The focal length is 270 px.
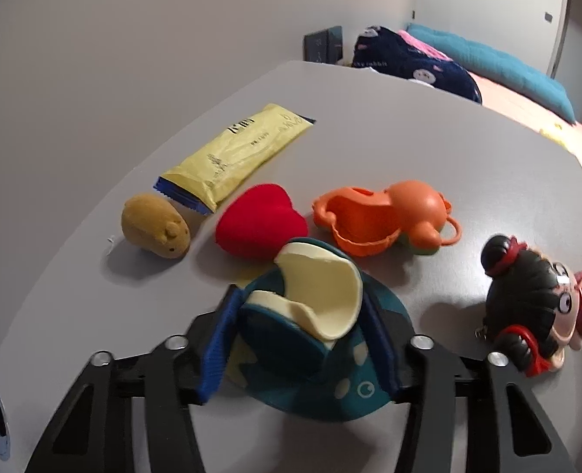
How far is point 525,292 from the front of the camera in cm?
7.7

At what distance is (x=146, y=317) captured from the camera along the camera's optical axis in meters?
0.127

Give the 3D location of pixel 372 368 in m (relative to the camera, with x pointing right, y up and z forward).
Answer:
(0.037, -0.061, 0.108)

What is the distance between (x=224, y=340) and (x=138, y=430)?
3.11 inches

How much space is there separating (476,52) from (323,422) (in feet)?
6.756

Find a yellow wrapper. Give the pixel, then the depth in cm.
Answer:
[237,153], 17.0 cm

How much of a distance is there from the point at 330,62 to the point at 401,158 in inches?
16.18

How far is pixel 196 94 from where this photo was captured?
245 mm

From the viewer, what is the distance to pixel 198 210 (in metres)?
0.152

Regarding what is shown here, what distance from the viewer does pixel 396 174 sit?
187mm

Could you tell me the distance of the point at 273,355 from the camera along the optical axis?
0.098 m

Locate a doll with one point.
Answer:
[546, 307]

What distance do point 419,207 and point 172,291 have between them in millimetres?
140

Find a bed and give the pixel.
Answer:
(529, 99)

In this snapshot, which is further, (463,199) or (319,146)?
(319,146)

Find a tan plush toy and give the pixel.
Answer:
[157, 226]

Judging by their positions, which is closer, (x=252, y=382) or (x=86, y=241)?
(x=252, y=382)

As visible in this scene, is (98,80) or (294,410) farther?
(98,80)

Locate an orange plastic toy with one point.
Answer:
[386,220]

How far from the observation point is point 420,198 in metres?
0.129

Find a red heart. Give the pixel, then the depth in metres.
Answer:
[260, 226], 0.132 metres

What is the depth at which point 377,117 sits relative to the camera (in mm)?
240

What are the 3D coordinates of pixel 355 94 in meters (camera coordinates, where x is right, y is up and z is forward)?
(0.075, 0.167, 0.277)
